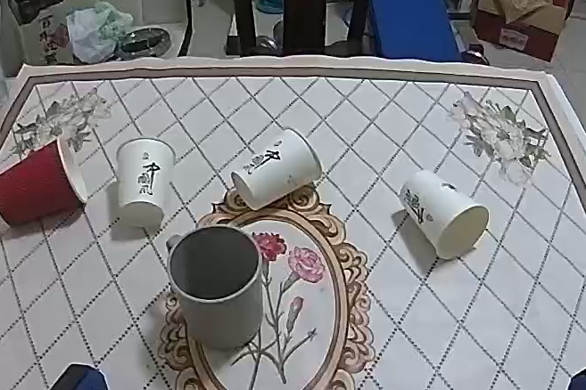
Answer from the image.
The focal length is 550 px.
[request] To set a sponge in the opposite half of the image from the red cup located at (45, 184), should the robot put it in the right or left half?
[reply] right
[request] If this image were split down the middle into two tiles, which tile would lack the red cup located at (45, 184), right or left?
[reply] right
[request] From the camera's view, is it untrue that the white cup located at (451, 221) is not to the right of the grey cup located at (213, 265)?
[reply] yes
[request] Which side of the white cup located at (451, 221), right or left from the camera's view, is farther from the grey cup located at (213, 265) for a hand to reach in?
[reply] right
